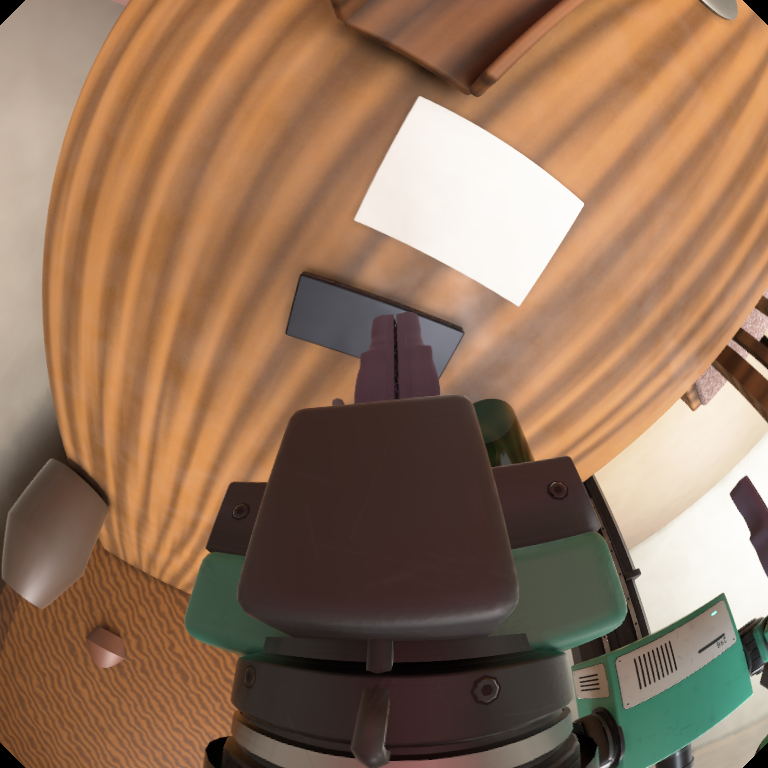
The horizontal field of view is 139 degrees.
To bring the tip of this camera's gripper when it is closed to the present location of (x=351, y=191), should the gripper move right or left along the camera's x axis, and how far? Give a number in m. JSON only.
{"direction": "left", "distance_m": 0.029}

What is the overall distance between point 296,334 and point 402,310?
83 mm

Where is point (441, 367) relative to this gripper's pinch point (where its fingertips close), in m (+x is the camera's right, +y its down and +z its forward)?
(0.039, 0.017, 0.085)

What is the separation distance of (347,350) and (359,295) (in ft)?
0.151

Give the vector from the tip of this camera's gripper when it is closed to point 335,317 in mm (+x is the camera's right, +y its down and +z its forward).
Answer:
(-43, -19, 62)

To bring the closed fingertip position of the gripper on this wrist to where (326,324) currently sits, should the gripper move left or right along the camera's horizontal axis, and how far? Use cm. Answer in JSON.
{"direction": "left", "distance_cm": 5.0}

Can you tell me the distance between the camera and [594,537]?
0.145 ft

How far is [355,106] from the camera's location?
0.149 meters

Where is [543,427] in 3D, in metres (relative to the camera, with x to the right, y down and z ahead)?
(0.168, 0.046, 0.302)

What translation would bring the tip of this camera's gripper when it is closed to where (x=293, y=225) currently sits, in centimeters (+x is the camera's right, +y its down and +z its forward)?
(-7.1, -8.2, 3.2)

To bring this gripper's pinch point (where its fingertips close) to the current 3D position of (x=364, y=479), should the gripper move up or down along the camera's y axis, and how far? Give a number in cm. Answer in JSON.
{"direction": "down", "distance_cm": 4.2}

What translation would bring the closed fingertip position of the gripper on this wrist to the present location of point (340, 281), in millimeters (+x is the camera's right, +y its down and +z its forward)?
(-39, -45, 57)

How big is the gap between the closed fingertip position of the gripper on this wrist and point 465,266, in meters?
0.087

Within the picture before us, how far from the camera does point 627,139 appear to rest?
0.138m

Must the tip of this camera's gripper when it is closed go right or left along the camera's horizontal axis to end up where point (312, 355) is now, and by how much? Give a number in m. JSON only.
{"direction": "left", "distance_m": 0.067}

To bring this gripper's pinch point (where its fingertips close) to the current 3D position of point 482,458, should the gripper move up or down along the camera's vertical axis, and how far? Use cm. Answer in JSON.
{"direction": "down", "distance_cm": 4.0}

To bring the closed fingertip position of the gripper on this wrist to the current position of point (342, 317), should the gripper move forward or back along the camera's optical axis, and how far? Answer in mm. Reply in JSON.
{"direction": "forward", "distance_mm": 62}

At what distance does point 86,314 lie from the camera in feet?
0.756

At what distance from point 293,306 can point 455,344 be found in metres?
0.126

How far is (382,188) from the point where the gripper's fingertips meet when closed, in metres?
0.100
